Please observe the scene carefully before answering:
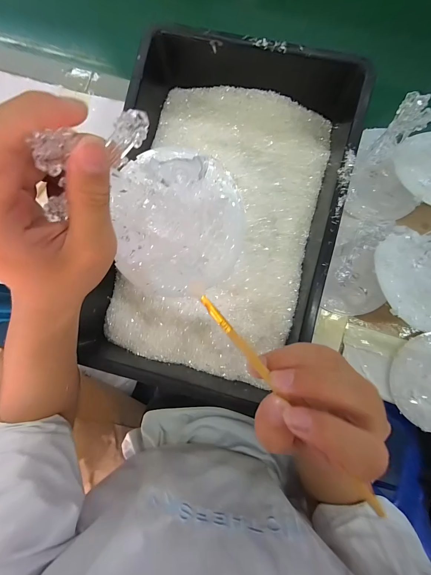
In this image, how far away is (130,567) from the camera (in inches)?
7.94

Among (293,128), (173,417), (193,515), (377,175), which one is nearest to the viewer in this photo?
(193,515)

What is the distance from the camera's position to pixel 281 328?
31.9 cm

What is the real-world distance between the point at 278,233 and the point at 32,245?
292 millimetres

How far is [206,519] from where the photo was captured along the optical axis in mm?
262

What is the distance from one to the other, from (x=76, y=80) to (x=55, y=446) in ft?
1.71

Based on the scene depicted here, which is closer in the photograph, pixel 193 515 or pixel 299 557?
pixel 299 557

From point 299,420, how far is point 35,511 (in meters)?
0.25

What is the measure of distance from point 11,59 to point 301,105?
0.48 meters

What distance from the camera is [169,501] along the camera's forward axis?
269mm

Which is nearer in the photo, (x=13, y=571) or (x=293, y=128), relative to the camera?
(x=13, y=571)

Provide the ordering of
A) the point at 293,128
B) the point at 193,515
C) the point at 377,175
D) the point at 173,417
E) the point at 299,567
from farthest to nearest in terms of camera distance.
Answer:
the point at 173,417 > the point at 293,128 > the point at 377,175 > the point at 193,515 > the point at 299,567

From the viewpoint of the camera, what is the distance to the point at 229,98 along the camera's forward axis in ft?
1.19

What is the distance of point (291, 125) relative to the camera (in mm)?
350

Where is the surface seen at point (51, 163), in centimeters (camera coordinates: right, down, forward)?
(-8.0, -6.1, 12.7)

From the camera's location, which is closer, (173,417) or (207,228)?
(207,228)

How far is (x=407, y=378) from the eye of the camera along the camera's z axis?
0.33m

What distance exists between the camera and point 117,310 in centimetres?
35.9

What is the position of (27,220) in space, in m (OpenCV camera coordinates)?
(-0.093, -0.033, 0.129)

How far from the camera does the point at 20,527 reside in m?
0.21

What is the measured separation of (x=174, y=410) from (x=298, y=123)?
0.48 metres

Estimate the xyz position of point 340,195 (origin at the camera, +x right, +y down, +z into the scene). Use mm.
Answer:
(135, -100, 282)

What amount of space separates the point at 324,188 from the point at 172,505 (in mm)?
406
